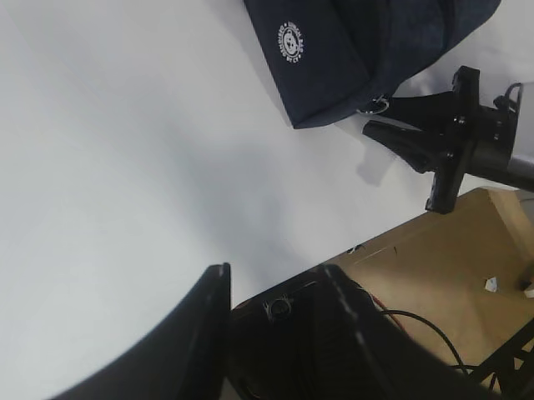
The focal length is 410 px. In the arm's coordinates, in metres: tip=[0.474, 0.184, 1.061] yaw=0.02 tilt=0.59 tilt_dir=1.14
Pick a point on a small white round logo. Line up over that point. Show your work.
Small white round logo: pixel (289, 37)
Spot straight below the gripper: (185, 263)
Gap right in the picture ≈ 0.079 m
Gap up in the picture ≈ 0.206 m
Picture right, in the arm's axes = (cos(yaw), sin(yaw)) = (cos(0.02), sin(0.02)) = (1.000, 0.020)
Picture up, in the arm's axes = (-sin(yaw), cos(yaw)) = (-0.020, 1.000)
Move = gap right × picture right + gap up × picture up = 0.079 × (1.000, 0.020) + 0.206 × (-0.020, 1.000) = (0.075, 0.208) m
New position = tip + move = (0.474, 0.184) + (0.075, 0.208) = (0.549, 0.392) m
Length of the move = √(0.075² + 0.208²) = 0.221 m
Lined up to begin with (within 0.02 m)? 0.221 ≥ 0.02, so no
